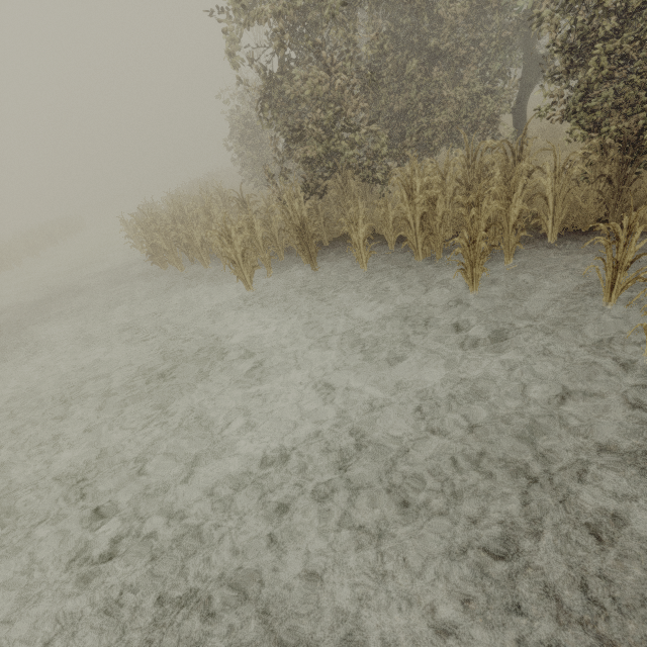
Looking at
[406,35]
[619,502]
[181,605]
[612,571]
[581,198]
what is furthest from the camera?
[406,35]

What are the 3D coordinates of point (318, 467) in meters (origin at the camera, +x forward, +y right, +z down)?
(3.51, -0.05, 1.56)

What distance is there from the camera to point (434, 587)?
7.93 feet

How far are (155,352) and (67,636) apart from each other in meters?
4.68

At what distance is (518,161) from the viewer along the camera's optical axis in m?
6.41

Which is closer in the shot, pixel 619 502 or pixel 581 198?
pixel 619 502

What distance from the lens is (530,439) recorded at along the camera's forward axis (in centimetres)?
314

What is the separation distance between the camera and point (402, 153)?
9109 millimetres

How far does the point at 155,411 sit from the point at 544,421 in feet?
17.2

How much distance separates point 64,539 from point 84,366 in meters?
4.43

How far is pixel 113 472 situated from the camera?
14.0 feet

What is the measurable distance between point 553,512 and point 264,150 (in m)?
17.9

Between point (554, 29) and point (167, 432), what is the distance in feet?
29.6

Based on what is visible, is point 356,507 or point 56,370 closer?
point 356,507

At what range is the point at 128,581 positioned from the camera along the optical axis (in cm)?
305

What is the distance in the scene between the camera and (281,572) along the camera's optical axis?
2.77 meters

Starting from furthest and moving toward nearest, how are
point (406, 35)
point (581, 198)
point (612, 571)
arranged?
point (406, 35) > point (581, 198) > point (612, 571)

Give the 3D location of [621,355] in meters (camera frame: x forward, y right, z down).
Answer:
(3.64, 3.35, 0.36)

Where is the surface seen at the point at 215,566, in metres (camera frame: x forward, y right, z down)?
(2.96, -0.98, 2.22)

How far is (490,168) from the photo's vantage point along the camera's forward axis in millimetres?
6891

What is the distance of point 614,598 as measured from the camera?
2115 millimetres

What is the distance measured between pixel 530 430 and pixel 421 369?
4.60 ft
